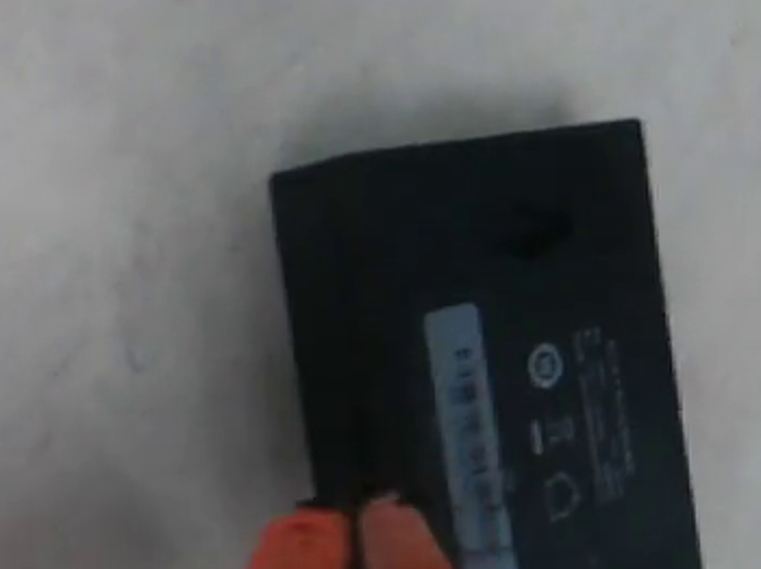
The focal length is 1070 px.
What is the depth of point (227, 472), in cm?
14.4
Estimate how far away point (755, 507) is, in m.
0.206
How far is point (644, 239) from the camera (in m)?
0.155
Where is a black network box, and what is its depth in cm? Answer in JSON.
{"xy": [475, 281], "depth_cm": 13.5}
